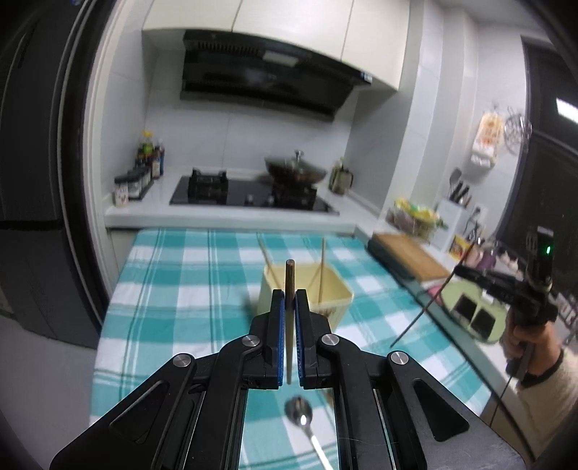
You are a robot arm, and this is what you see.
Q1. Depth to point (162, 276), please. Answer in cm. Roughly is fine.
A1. Its depth is about 51 cm.

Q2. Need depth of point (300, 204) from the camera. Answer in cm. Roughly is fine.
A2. Somewhere near 103 cm.

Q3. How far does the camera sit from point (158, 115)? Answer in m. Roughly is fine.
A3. Maybe 0.94 m.

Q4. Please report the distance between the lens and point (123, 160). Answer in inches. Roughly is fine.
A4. Roughly 28 in from the viewpoint.

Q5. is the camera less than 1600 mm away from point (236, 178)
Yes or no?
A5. yes

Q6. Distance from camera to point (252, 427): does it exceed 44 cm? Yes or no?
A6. no

